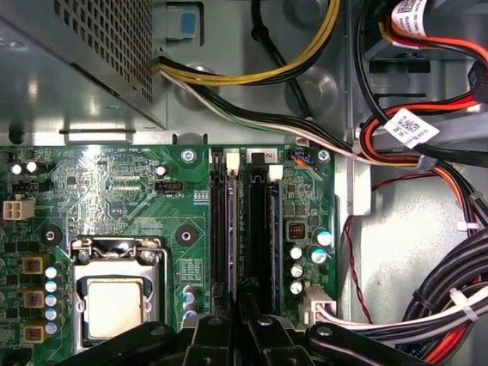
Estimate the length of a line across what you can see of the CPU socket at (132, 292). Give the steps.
Physical size ≈ 4.8 cm
Edges: (73, 294), (165, 291)
Size in pixels = sqrt((165 - 73)^2 + (294 - 291)^2) = 92 px
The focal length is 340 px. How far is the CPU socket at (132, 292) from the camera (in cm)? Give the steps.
Depth = focal length * physical size / size in pixels = 340 * 4.8 / 92 = 17.7 cm
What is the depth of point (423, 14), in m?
0.122
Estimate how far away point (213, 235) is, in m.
0.170
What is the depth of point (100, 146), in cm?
18.7
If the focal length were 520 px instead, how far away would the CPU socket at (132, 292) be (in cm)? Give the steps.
Depth = focal length * physical size / size in pixels = 520 * 4.8 / 92 = 27.1 cm
